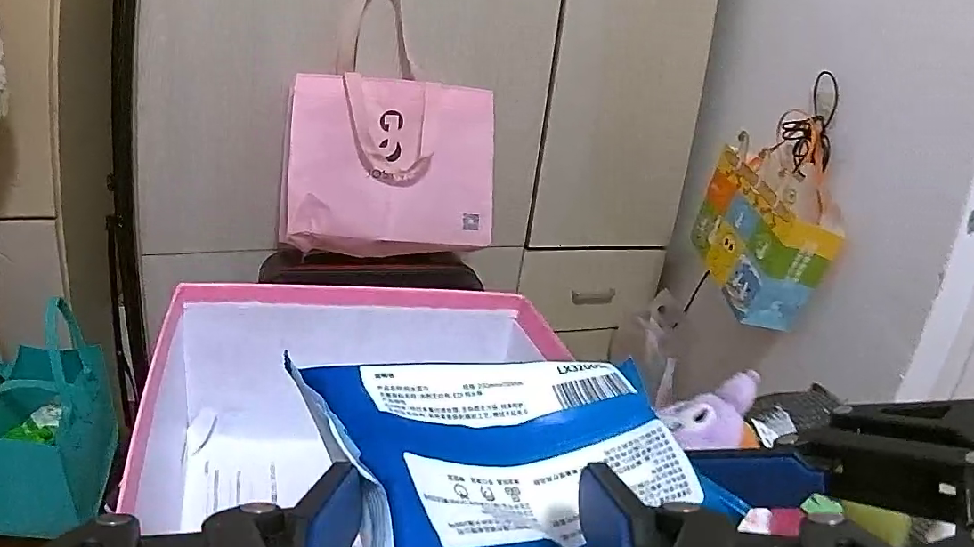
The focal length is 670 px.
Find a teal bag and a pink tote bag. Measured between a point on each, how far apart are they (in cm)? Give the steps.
Teal bag: pixel (35, 488), depth ≈ 77.3 cm
Pink tote bag: pixel (385, 164), depth ≈ 96.8 cm
Offset across the image ≈ 67.7 cm
Depth offset = 96.8 - 77.3 = 19.5 cm
Straight-line distance = √(offset across the image² + depth offset²) = √(67.7² + 19.5²) = 70.5 cm
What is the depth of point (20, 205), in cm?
99.1
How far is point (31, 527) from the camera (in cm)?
80.2
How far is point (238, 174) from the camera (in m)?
1.01
